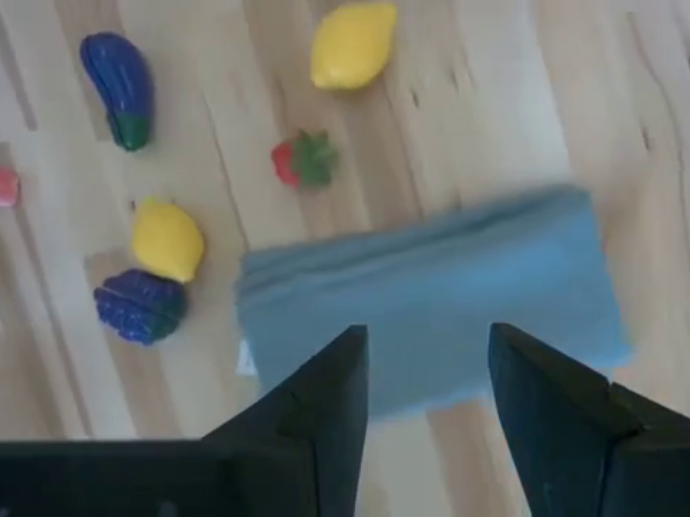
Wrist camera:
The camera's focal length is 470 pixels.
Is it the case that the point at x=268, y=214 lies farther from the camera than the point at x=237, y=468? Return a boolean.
True
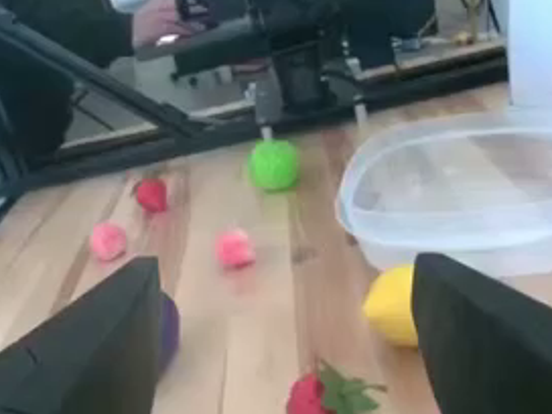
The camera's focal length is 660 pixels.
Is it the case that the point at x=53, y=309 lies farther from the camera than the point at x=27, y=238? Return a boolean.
False
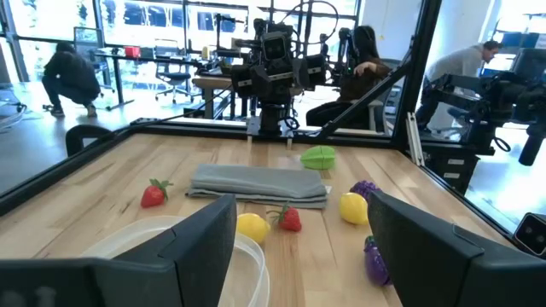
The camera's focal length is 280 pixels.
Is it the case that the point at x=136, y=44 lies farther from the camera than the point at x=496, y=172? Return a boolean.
True
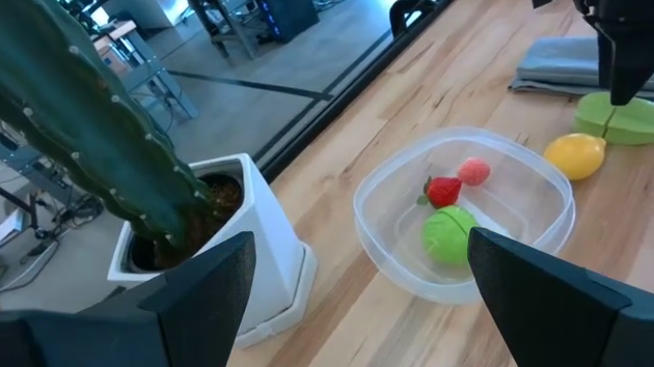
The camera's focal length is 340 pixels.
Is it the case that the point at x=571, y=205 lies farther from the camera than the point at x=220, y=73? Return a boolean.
False
